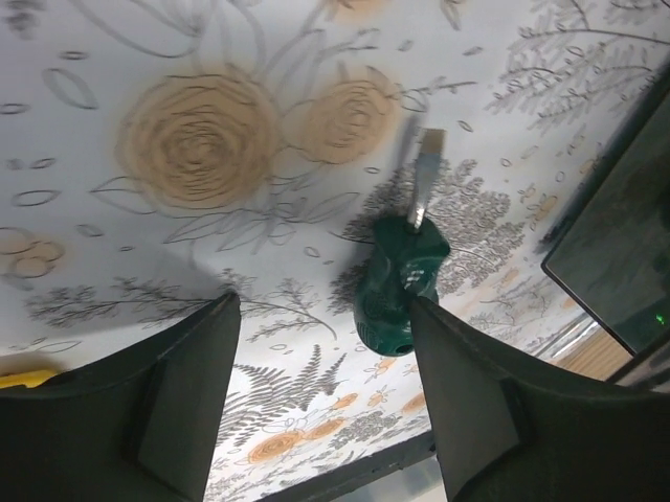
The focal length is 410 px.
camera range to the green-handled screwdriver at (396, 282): 14.7cm
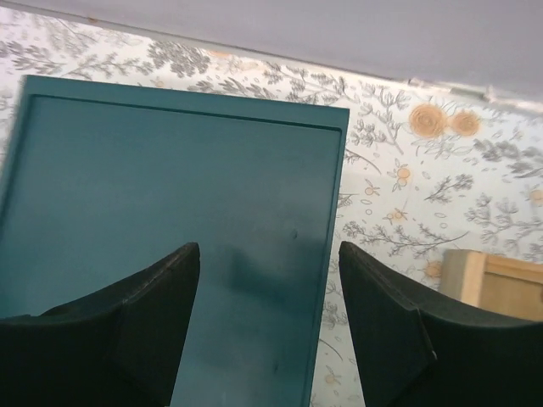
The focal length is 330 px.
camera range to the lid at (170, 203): 21.7cm
